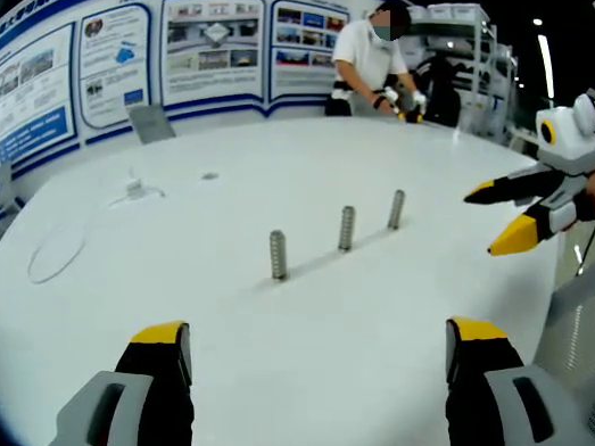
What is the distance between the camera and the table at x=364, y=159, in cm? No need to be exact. 60 cm.
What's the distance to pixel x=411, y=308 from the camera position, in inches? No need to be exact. 8 in.
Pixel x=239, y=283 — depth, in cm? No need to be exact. 25 cm.
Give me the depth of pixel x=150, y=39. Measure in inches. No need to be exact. 50 in.
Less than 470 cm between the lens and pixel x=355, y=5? Yes.
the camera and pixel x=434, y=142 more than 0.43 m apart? Yes.
